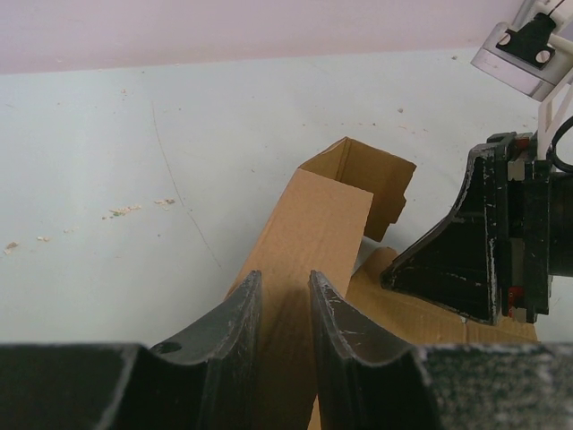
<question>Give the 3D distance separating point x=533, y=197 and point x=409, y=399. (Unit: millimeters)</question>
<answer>They're about 166 mm apart.</answer>
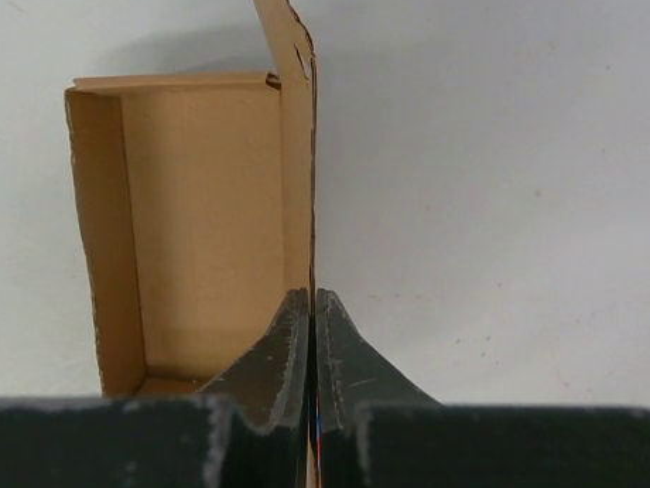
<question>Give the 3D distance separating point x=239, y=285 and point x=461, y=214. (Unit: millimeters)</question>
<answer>They're about 151 mm apart.</answer>
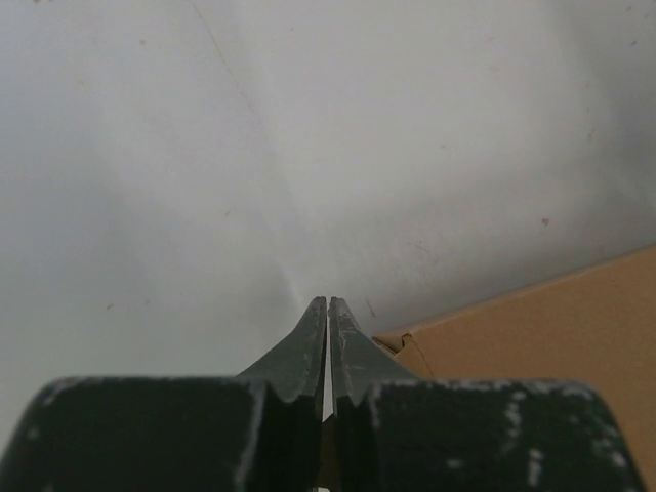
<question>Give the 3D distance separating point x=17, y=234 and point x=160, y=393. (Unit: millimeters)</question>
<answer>They're about 187 mm apart.</answer>
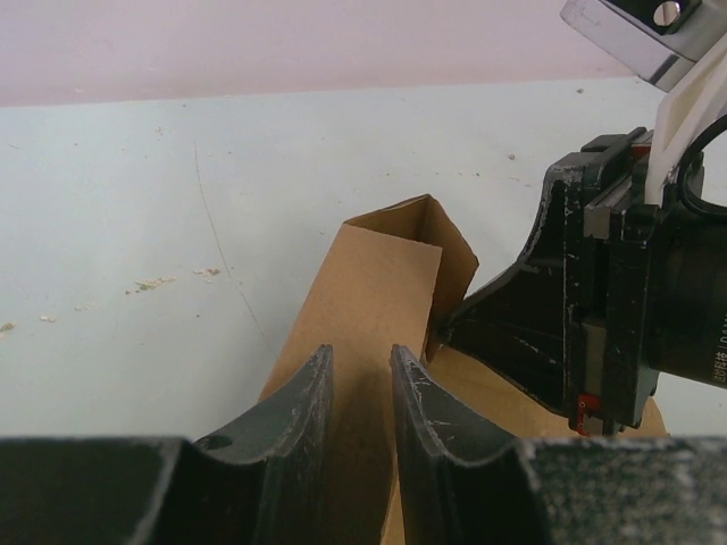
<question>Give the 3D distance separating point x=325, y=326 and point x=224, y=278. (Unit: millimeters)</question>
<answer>They're about 158 mm apart.</answer>
